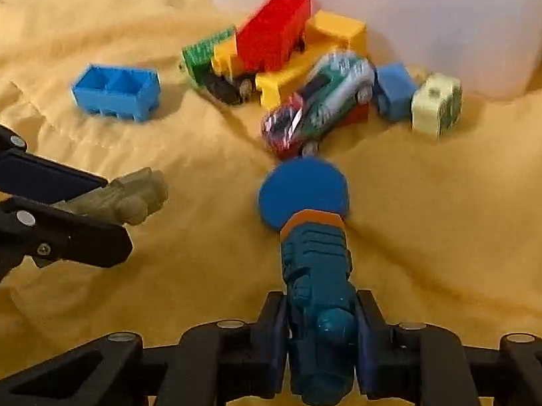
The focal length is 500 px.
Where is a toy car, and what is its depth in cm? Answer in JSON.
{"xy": [341, 82], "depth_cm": 23.7}
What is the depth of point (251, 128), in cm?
26.3
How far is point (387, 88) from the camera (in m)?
0.26
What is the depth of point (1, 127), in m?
0.17
